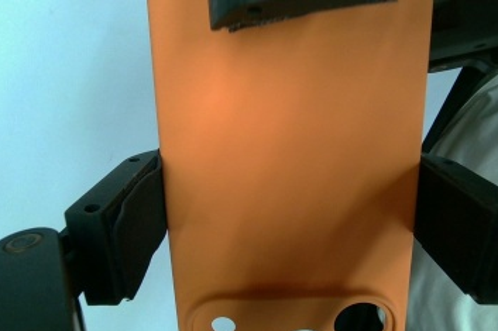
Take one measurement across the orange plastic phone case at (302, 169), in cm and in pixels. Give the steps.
Physical size ≈ 6.8 cm
Edge pixels: (165, 169), (416, 169)
Size in the image = 416 - 165 = 251 px
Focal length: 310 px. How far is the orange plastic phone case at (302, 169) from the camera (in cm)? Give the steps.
Depth = focal length * physical size / size in the image = 310 * 6.8 / 251 = 8.4 cm
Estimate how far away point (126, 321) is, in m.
0.221
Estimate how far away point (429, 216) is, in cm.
8.1
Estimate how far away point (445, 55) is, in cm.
9.9
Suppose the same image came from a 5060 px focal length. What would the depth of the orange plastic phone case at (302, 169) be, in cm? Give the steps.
Depth = focal length * physical size / size in the image = 5060 * 6.8 / 251 = 137.1 cm
